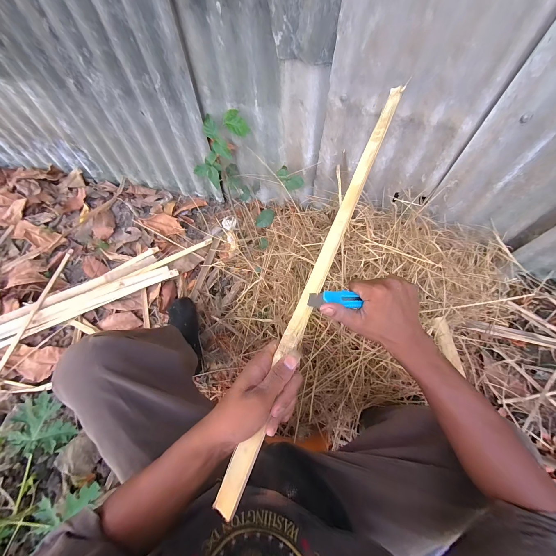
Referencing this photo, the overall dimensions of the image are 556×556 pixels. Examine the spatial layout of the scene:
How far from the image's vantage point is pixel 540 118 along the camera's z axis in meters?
0.551

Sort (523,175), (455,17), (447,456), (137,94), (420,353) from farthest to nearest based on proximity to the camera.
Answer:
1. (137,94)
2. (523,175)
3. (455,17)
4. (447,456)
5. (420,353)

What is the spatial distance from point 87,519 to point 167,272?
0.697 meters

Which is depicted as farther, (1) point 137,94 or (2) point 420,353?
(1) point 137,94

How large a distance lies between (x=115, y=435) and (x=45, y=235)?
3.372 ft

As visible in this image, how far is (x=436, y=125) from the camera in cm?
62.8

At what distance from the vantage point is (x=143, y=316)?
875 millimetres

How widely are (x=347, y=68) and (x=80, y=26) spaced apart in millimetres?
648

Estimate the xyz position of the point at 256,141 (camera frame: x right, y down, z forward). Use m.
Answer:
(-0.069, -0.427, 0.811)

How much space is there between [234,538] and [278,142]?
3.036ft

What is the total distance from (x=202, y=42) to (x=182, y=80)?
0.098m

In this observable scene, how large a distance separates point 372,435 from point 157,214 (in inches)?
39.07

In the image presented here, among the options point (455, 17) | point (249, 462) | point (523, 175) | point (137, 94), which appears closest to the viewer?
point (249, 462)

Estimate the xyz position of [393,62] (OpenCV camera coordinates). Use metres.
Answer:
(0.243, -0.455, 0.547)

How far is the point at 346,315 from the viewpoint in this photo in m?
0.316

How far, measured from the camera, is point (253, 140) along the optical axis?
0.810 m

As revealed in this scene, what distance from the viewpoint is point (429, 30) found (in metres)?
0.505

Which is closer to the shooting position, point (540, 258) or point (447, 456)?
point (447, 456)

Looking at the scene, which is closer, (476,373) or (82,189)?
(476,373)

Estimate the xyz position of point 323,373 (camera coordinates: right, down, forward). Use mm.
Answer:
(122, 255, 690)

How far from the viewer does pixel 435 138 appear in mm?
673

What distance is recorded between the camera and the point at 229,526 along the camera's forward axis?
14.72 inches

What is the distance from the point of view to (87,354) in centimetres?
38.0
